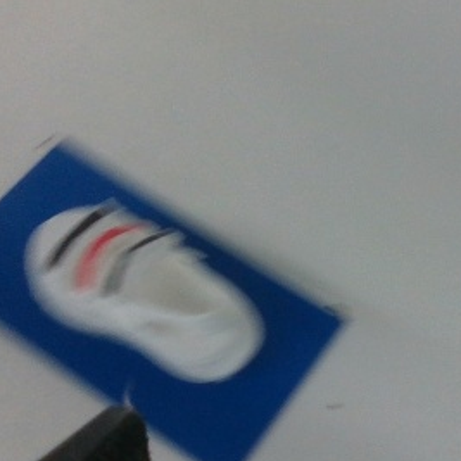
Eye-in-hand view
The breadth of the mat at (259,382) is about 97 mm.
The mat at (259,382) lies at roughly 383 mm from the camera.
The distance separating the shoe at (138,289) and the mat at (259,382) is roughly 75 mm.
